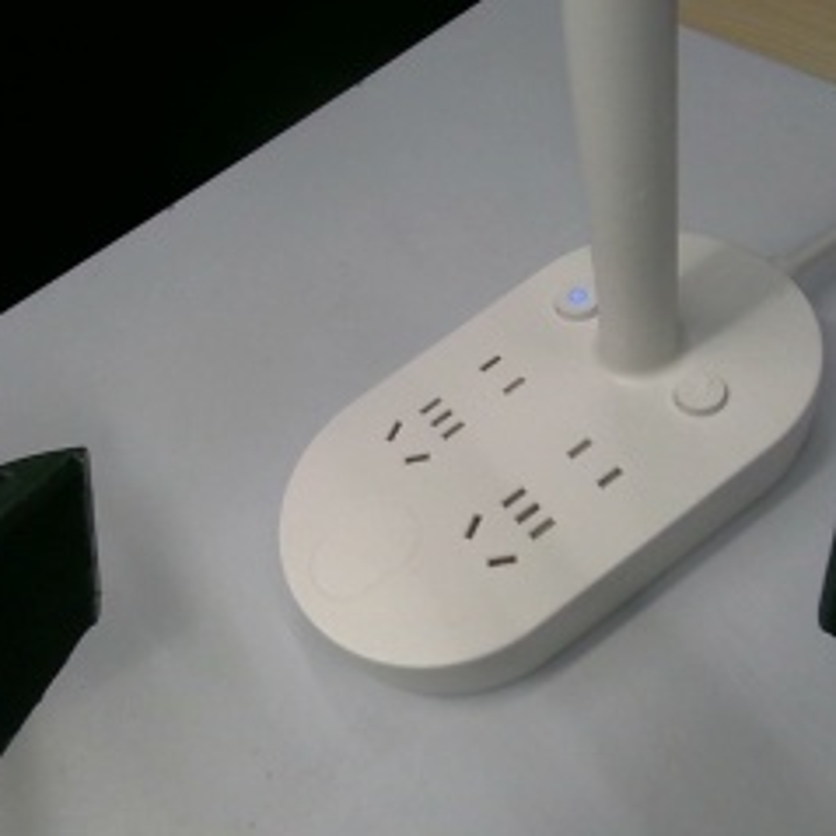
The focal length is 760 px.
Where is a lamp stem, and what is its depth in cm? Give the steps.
Location: (631, 169)
Endpoints: (590, 185), (678, 184)
Span in pixels = sqrt((678 - 590)^2 + (185 - 184)^2) = 88 px
Physical span ≈ 2.1 cm
Depth = focal length * physical span / span in pixels = 760 * 2.1 / 88 = 18.1 cm
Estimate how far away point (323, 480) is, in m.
0.244
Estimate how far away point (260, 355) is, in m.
0.330
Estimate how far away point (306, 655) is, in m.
0.245
